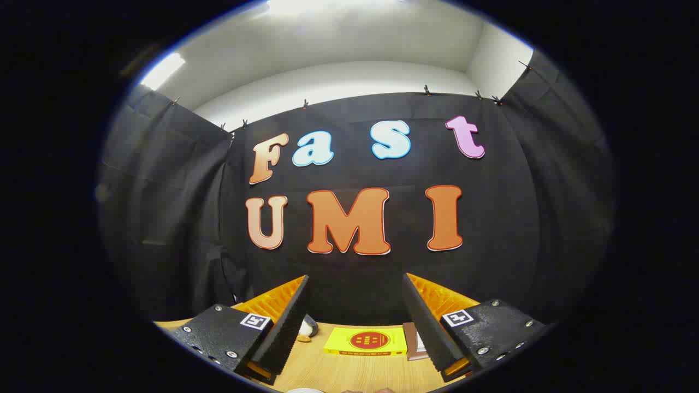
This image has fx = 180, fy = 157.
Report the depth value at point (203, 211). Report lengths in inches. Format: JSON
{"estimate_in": 33.7}
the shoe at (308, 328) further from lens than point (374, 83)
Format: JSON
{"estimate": false}
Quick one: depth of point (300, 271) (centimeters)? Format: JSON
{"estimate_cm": 75.0}
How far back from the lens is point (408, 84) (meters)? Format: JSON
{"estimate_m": 0.956}
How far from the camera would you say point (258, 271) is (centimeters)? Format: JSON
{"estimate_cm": 83.1}
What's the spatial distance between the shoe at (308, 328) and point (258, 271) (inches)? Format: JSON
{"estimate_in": 21.0}
